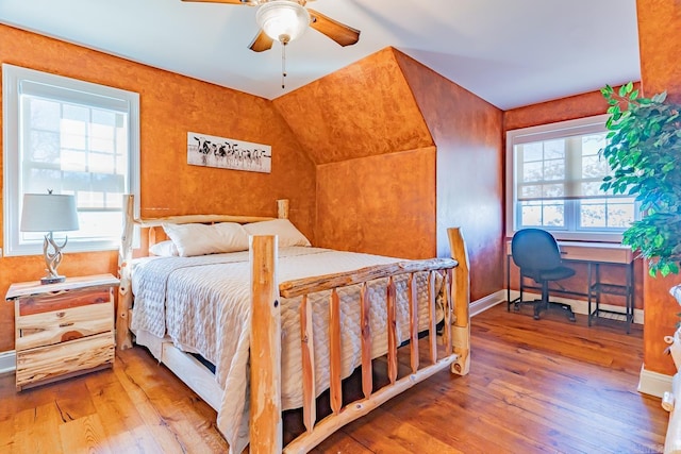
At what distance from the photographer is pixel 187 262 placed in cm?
246

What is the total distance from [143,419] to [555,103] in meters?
4.86

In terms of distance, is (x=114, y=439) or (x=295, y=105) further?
(x=295, y=105)

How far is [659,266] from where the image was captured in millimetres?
1587

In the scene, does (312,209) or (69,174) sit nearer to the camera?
(69,174)

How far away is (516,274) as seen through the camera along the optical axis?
4273 mm

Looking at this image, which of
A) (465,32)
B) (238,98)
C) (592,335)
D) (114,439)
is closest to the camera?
(114,439)

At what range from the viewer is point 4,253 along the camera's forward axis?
7.70 feet

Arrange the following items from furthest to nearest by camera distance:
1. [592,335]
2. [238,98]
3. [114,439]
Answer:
[238,98] → [592,335] → [114,439]

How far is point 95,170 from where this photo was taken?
2744mm

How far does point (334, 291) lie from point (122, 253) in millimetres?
2099

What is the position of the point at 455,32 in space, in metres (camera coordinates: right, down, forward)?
(0.86, -1.45, 2.47)

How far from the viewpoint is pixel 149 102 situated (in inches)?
117

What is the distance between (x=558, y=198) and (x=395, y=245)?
2128 millimetres

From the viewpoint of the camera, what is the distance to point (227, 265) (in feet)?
7.64

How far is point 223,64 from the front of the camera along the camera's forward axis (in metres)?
2.97

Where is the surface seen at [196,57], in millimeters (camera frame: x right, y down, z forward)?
(-1235, -1450, 2844)

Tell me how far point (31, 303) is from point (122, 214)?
0.93 metres

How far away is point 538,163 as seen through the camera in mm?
4098

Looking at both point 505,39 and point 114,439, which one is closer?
point 114,439

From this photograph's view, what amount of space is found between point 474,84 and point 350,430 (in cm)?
337

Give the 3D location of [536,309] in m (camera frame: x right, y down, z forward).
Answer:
(2.11, 0.89, 3.56)

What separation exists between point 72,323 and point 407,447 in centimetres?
222
